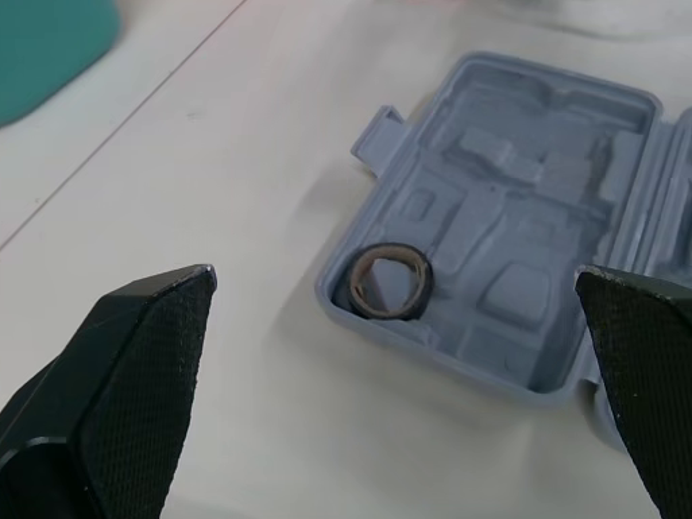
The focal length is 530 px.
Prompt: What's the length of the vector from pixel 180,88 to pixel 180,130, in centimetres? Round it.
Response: I'd say 4 centimetres.

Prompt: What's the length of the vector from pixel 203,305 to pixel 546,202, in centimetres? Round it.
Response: I'd say 22 centimetres.

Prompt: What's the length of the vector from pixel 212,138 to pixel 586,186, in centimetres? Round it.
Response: I'd say 23 centimetres.

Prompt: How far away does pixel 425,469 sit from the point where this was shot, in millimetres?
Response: Somewhere near 220 millimetres.

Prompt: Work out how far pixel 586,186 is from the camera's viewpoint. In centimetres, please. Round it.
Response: Pixel 586,186 sits about 28 centimetres away.

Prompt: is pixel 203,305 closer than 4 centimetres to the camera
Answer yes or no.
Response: No.

